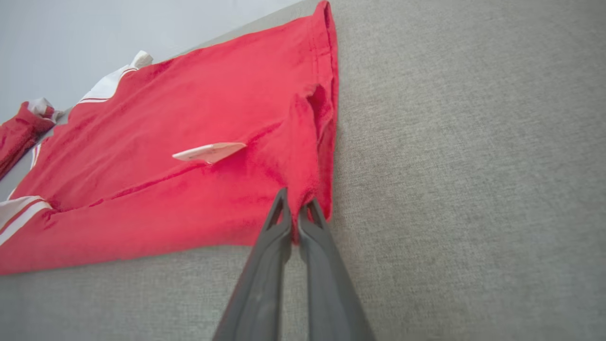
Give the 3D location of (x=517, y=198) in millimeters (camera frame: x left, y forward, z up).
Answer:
(-105, 109, -5)

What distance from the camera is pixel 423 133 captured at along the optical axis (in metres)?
0.14

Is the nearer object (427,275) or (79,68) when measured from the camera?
(427,275)

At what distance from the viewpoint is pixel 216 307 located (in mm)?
136

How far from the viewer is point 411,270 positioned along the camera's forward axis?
0.11 metres

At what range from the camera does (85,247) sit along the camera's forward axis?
183 mm

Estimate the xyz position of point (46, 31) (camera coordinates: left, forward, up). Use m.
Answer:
(0.625, 0.525, 0.381)

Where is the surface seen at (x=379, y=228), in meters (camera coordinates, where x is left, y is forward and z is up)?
(-0.042, 0.125, -0.022)

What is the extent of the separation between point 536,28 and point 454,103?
0.304 ft

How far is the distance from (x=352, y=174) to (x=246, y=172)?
76 mm

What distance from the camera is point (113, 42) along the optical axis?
21.91 inches

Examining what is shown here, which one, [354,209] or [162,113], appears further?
[162,113]

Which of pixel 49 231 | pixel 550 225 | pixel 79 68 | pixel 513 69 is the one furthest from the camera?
pixel 79 68

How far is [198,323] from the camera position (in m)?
0.14

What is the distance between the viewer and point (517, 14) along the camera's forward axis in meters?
0.17

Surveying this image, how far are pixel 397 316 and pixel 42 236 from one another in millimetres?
297

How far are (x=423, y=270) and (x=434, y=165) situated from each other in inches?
2.28

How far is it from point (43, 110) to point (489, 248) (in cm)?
65.8

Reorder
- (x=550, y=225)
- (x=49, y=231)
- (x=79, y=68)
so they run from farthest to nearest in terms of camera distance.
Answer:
(x=79, y=68)
(x=49, y=231)
(x=550, y=225)

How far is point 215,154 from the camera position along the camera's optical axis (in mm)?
167

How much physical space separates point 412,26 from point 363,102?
0.313 ft

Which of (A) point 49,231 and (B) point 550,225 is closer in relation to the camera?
(B) point 550,225

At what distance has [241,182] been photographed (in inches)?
6.57
